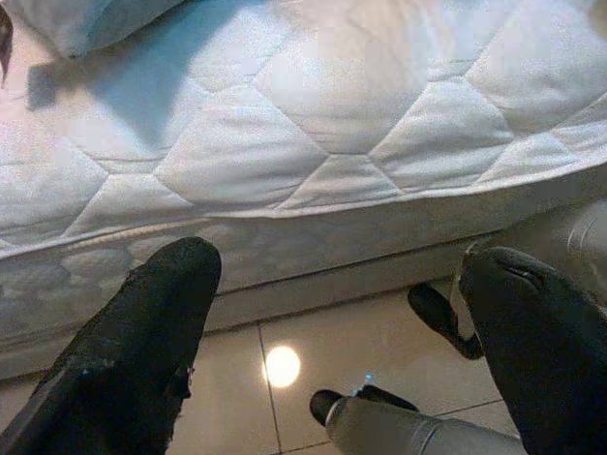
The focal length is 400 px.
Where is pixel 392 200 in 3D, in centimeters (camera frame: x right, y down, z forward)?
(8.3, -2.5, 36.9)

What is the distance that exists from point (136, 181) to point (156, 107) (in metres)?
0.06

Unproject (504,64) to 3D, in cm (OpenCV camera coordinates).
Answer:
(16.8, -13.7, 32.6)

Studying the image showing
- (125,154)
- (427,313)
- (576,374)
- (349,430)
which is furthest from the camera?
(427,313)

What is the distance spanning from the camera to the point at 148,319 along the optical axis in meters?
0.07

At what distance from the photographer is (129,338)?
6.2 centimetres

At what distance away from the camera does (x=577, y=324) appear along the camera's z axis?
65mm

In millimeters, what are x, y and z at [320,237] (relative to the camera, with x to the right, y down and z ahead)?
(18, 11, 417)

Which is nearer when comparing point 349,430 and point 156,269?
point 156,269

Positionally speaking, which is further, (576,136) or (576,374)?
(576,136)

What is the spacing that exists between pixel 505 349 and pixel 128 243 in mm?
326

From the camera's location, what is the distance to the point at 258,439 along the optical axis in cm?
70.5

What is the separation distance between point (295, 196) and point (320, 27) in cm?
14.1

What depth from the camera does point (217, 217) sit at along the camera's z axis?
0.35 metres

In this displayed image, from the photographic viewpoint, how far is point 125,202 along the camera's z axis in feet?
1.03

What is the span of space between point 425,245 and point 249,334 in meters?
0.42

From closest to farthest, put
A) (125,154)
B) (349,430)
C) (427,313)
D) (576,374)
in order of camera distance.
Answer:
(576,374), (125,154), (349,430), (427,313)

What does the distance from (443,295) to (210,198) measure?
59.1cm

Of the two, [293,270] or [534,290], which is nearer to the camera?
[534,290]

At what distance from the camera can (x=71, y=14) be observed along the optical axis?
0.22 meters

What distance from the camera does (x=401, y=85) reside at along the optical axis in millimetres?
322

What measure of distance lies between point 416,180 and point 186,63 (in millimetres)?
221

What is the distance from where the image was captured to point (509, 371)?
0.08 metres
